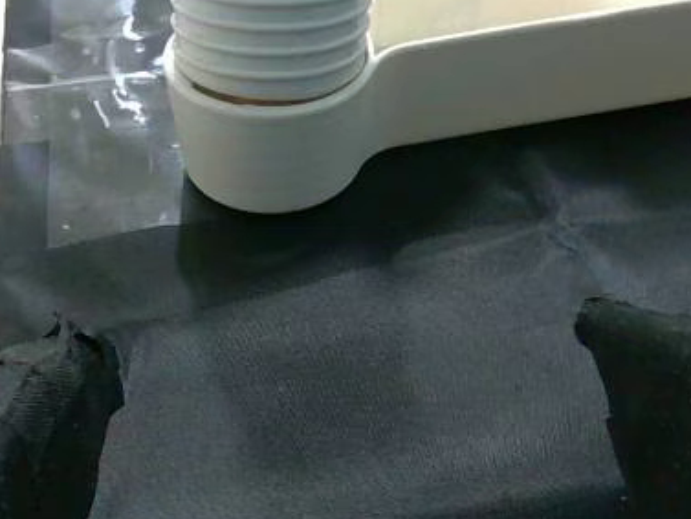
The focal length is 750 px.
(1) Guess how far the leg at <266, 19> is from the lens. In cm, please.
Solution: 16.6 cm, roughly.
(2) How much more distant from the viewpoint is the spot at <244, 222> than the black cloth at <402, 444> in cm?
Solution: Close to 4.2 cm.
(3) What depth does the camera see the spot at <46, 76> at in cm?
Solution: Somewhere near 24.7 cm.
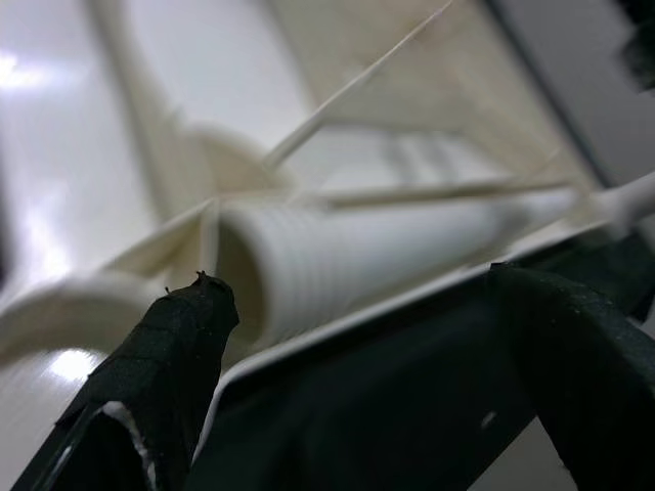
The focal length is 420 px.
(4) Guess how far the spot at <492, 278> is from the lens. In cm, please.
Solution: 10.5 cm, roughly.
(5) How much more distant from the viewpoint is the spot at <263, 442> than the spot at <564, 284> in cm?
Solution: Close to 7.8 cm.
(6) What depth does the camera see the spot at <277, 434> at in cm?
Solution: Somewhere near 16.5 cm.
